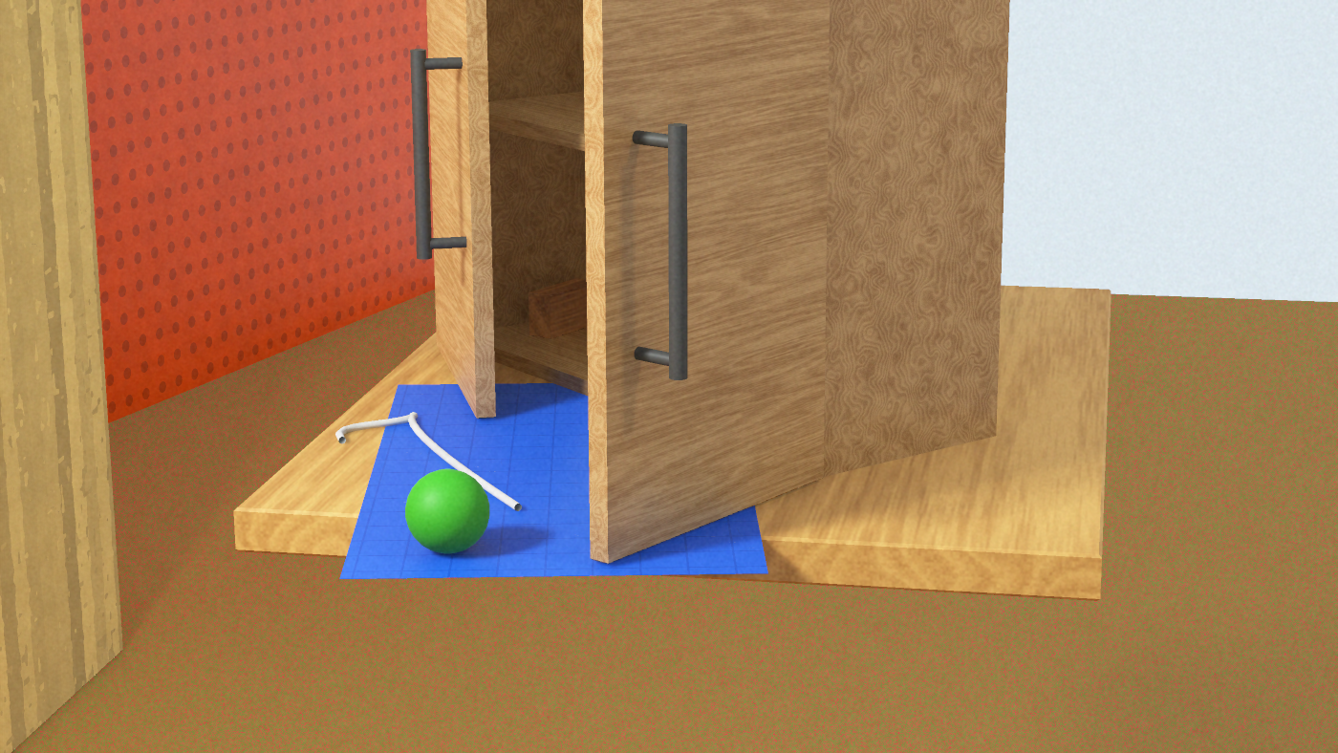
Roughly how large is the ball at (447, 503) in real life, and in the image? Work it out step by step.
Physical span ≈ 5.0 cm
Opposite edges: (447, 469), (447, 553)
Span in pixels = 553 - 469 = 84 px
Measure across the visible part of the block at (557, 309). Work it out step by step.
Physical span ≈ 4.1 cm
Opposite edges: (557, 284), (557, 336)
Span in pixels = 336 - 284 = 52 px
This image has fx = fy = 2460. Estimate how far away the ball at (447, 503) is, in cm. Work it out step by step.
Depth = focal length × physical span / span in pixels = 2460 × 5.0 / 84 = 146.4 cm
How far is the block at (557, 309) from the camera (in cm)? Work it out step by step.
Depth = focal length × physical span / span in pixels = 2460 × 4.1 / 52 = 194.0 cm
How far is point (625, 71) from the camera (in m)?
1.382
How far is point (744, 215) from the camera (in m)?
1.491
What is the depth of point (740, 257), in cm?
149.4
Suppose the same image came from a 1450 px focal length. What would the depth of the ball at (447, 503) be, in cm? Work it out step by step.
Depth = focal length × physical span / span in pixels = 1450 × 5.0 / 84 = 86.3 cm
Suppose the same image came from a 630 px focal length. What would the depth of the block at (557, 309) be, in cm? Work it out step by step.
Depth = focal length × physical span / span in pixels = 630 × 4.1 / 52 = 49.7 cm
